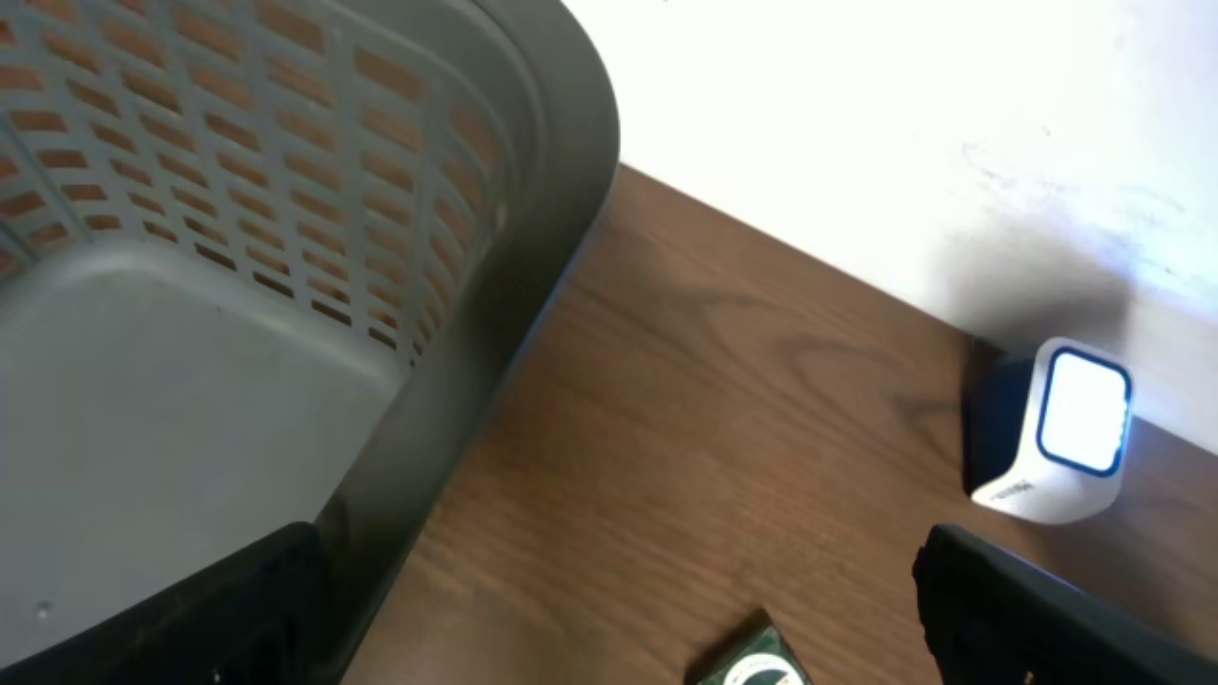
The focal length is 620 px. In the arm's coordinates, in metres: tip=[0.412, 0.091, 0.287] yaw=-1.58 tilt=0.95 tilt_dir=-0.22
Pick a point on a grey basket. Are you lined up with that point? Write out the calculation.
Grey basket: pixel (314, 164)
Where the gripper would land if lowered straight down: (460, 625)
Gap right in the picture ≈ -0.089 m
Gap up in the picture ≈ 0.159 m
Picture right, in the arm's axes = (cos(yaw), sin(yaw)) = (cos(-1.58), sin(-1.58)) = (-0.009, -1.000)
Picture up, in the arm's axes = (-sin(yaw), cos(yaw)) = (1.000, -0.009)
Move = gap right · picture right + gap up · picture up = -0.089 · (-0.009, -1.000) + 0.159 · (1.000, -0.009) = (0.160, 0.088) m
Goal = tip + move = (0.412, 0.091) + (0.160, 0.088) = (0.572, 0.179) m
Distance to move = √(0.160² + 0.088²) = 0.183 m
Lined up (within 0.02 m)? 0.183 ≥ 0.02, so no
